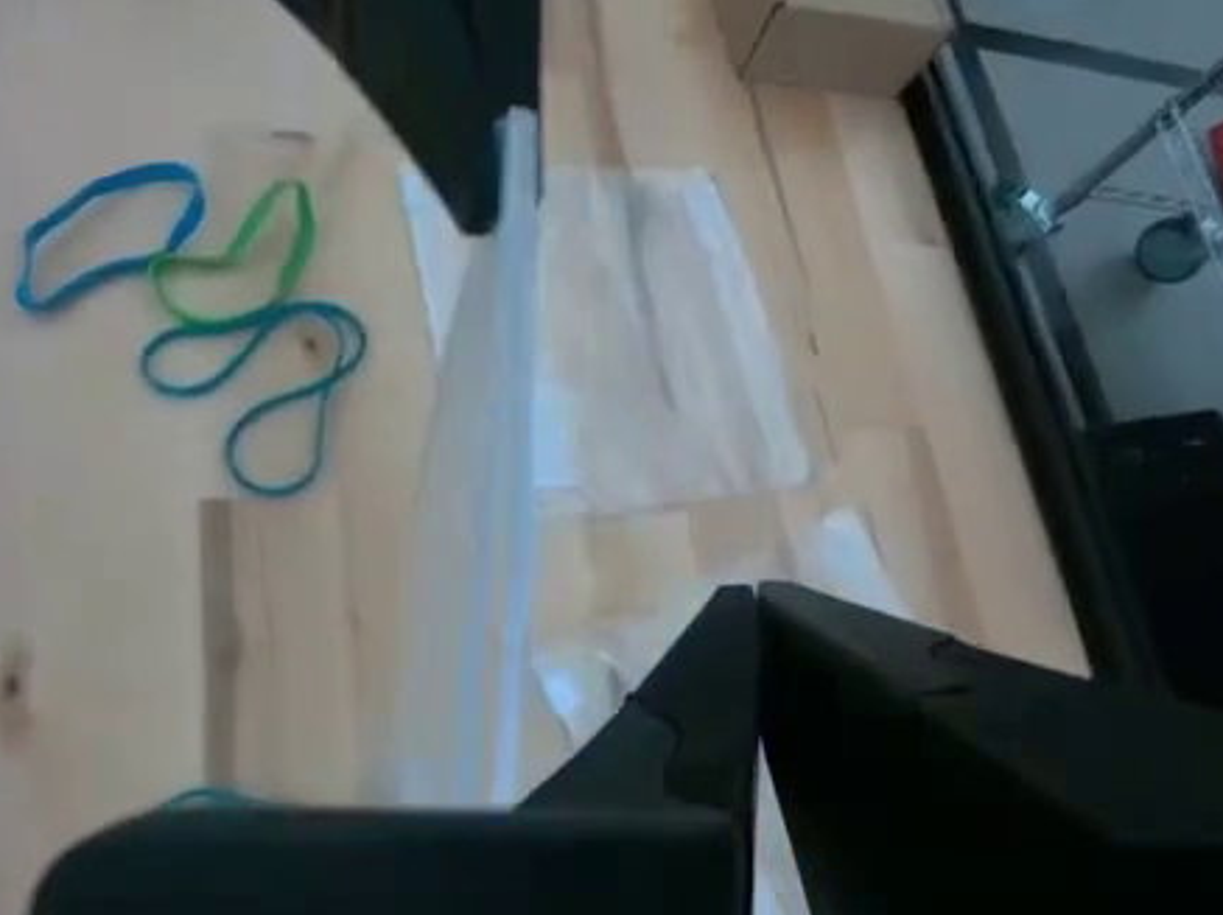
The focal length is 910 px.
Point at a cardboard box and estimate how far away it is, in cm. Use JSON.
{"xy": [835, 20], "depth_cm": 44.7}
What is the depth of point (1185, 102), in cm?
125.8
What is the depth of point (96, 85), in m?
0.343
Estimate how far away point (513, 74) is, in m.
0.117
